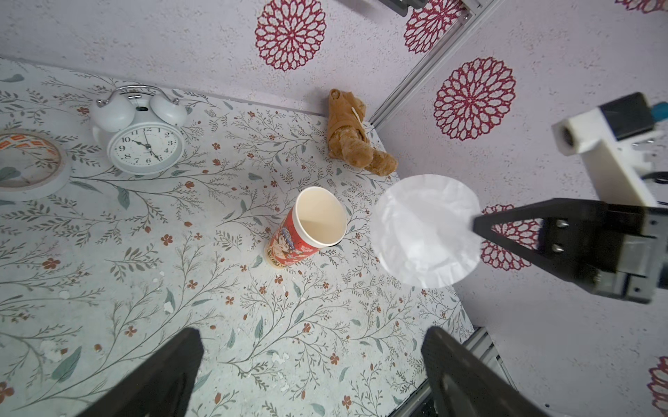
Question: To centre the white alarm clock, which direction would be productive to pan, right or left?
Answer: left

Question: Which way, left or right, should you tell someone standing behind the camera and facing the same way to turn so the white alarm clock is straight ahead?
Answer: left

